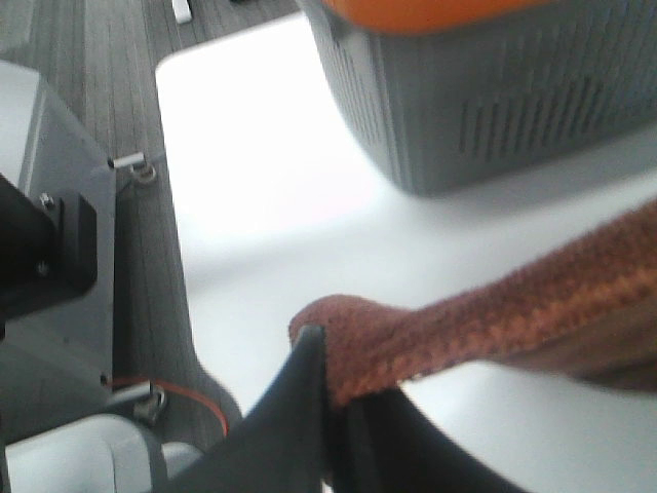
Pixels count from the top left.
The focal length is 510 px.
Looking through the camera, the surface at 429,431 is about 0.075 meters away.
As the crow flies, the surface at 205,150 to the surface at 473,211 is 0.254 meters.
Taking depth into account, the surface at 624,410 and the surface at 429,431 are 0.267 meters apart.
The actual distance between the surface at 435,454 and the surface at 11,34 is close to 2.499 meters.
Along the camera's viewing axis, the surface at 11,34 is 2.062 meters out.
